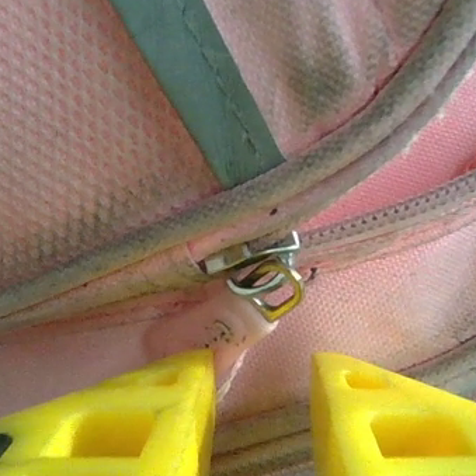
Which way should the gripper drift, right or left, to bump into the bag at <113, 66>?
left

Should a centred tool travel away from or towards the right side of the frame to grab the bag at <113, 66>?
away from

